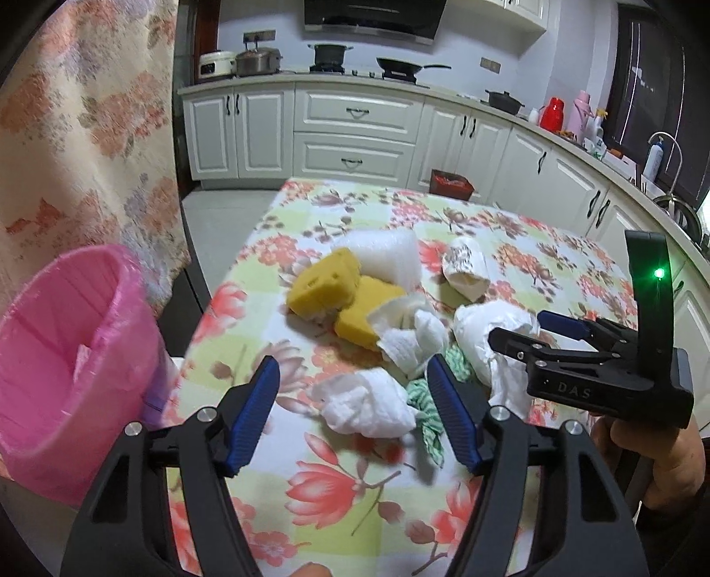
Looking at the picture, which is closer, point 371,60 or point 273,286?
point 273,286

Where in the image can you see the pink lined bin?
(66, 355)

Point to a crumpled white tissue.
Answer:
(368, 399)

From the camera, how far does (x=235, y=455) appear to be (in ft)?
0.199

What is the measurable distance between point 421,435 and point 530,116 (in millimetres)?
1832

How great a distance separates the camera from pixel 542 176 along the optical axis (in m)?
1.045

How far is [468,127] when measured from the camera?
4.282 ft

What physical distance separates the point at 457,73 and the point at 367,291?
2140 mm

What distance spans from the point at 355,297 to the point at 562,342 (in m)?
0.261

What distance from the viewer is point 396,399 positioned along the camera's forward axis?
0.532ft

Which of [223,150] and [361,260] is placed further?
[223,150]

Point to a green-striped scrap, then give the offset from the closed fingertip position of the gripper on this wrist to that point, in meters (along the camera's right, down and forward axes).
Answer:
(425, 413), offset (0.049, 0.047, 0.036)

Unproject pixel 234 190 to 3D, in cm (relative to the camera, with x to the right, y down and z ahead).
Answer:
(-82.6, -70.6, 167.8)

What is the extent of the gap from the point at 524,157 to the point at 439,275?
1430 mm

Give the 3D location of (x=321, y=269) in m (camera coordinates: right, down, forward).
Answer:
(-0.027, -0.020, 0.234)

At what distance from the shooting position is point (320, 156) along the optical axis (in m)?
1.502

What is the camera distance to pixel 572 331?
18.6cm

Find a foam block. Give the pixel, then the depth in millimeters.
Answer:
(382,253), 255 millimeters

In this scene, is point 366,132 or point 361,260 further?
point 366,132

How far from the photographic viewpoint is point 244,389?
88mm

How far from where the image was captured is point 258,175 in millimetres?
1592
